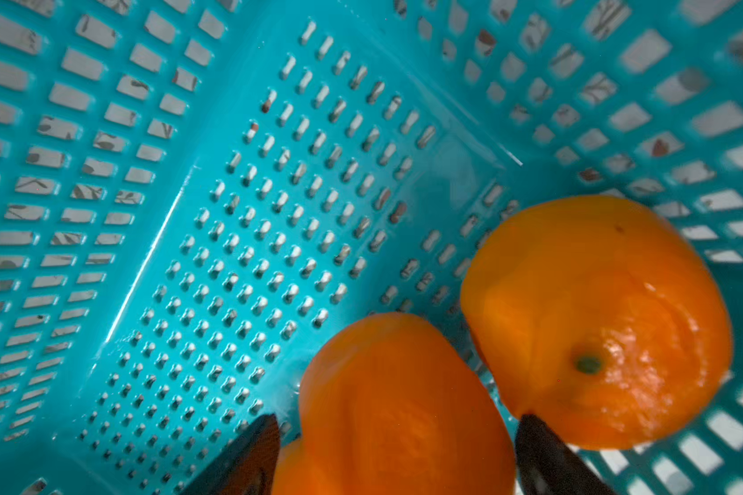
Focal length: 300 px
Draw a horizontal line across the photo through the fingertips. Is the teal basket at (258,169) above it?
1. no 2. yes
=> 2
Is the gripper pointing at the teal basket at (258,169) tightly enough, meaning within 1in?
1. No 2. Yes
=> 1
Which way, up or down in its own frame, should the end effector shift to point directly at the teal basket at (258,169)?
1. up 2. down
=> 1
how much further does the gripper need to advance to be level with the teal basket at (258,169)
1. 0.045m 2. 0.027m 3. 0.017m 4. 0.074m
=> 4
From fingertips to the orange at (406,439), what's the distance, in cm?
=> 1.4cm.
